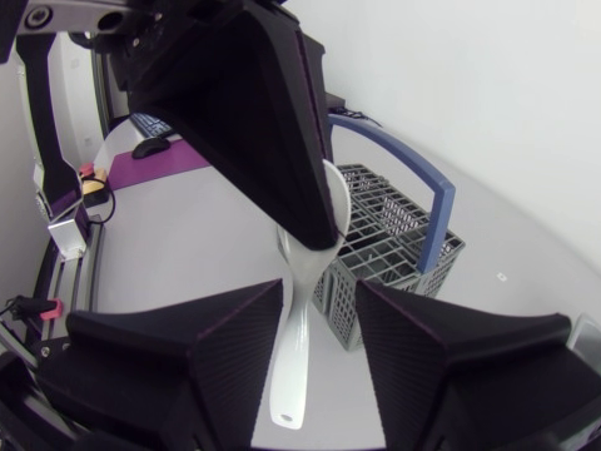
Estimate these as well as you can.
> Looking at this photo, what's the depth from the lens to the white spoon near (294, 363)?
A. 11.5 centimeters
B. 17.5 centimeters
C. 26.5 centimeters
A.
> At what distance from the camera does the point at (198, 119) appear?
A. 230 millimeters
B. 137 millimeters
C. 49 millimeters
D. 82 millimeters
D.
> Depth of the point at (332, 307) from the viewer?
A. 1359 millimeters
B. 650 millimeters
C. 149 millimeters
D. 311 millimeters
D.
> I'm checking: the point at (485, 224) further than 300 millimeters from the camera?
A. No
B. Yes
B.
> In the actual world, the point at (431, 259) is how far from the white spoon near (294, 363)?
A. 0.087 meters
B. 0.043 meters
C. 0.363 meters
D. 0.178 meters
D.
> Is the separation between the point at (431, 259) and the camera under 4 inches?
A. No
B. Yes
A.
